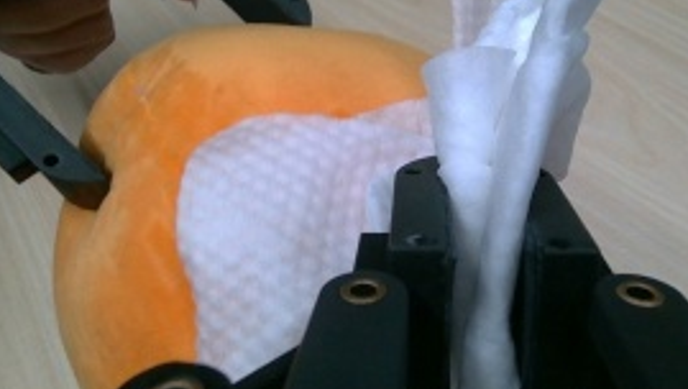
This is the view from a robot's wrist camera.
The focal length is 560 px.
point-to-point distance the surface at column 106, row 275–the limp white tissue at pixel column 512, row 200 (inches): 3.5
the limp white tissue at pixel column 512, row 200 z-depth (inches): 3.2
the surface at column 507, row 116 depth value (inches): 3.5
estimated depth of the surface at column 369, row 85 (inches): 4.9
